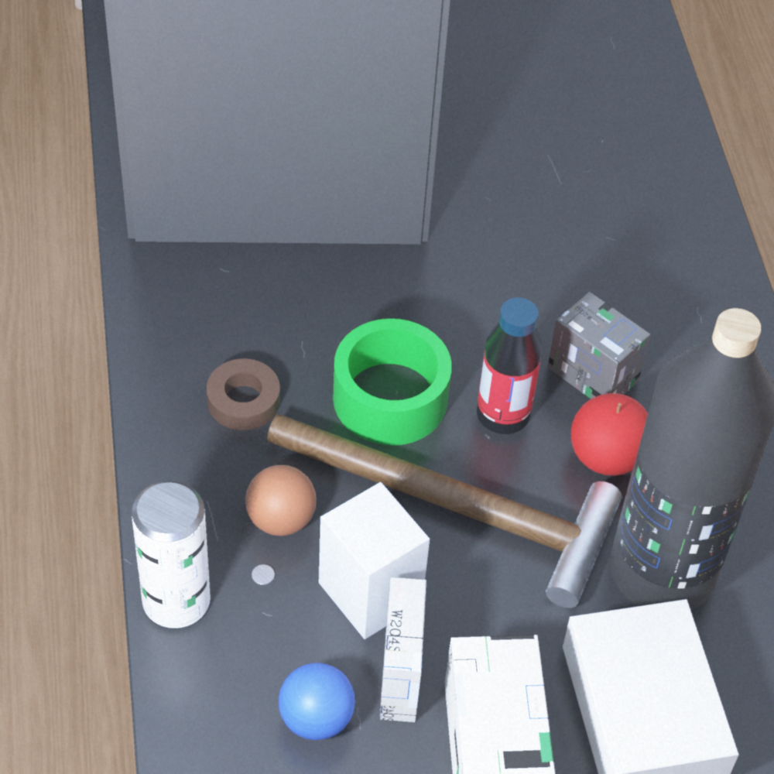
Out of point (107, 180) and the hammer seen at (470, 501), which one is the farther away? Answer in a sentence.
Answer:
That's point (107, 180).
Out of point (597, 652) and point (107, 480), which one is the farther away? Answer in a sentence.
Answer:
That's point (107, 480).
Out of point (250, 399) and the bottle seen at (694, 467), which one is the farther away? Answer in a sentence.
Answer:
That's point (250, 399).
